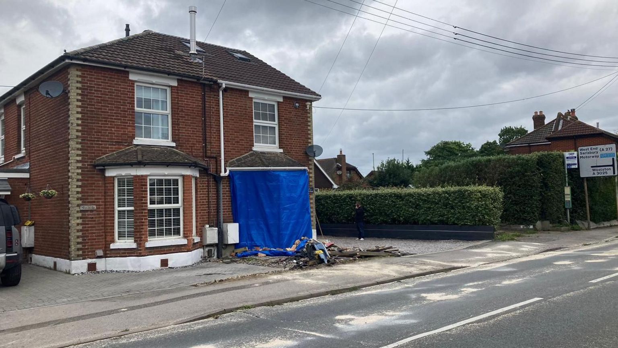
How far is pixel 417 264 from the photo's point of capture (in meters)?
12.7

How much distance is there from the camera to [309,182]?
56.7 feet

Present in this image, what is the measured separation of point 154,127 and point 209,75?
8.28ft

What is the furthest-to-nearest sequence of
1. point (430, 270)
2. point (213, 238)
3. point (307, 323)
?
point (213, 238)
point (430, 270)
point (307, 323)

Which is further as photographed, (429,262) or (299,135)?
(299,135)

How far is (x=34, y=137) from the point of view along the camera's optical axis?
49.3 feet

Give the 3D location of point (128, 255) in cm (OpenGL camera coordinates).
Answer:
(-495, -224, -1280)

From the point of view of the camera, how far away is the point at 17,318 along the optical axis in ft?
26.6

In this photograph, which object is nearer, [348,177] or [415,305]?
[415,305]

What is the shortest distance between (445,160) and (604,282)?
64.2m

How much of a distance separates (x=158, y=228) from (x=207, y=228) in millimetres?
1624

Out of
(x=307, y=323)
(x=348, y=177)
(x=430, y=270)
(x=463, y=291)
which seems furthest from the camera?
(x=348, y=177)

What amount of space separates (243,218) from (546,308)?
9.96 meters

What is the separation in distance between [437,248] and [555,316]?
9.66 m

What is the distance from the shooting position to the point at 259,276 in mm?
11469

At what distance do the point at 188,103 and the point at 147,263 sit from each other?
16.6 feet

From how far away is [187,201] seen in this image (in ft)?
45.2

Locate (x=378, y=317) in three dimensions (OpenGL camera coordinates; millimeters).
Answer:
(1063, -2189, -7117)

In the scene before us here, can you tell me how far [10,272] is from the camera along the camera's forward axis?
1087 cm

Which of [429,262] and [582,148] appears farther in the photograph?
[582,148]

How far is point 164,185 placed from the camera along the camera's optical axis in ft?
44.3

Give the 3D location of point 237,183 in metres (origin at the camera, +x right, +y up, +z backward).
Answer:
(-2.34, -0.32, -15.33)

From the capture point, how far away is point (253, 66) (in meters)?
18.2
